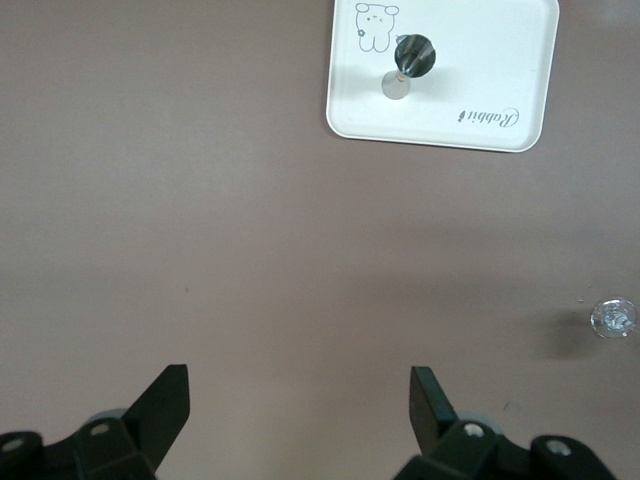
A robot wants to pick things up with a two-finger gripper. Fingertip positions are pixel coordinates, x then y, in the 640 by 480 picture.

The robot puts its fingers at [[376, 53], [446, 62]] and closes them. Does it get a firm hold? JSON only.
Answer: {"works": true}

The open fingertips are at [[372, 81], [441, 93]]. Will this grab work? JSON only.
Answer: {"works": false, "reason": "slips"}

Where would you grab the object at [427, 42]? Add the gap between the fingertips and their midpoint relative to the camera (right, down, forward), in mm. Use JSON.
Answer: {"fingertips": [[388, 44], [433, 79]], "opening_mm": 67, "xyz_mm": [103, -215, 455]}

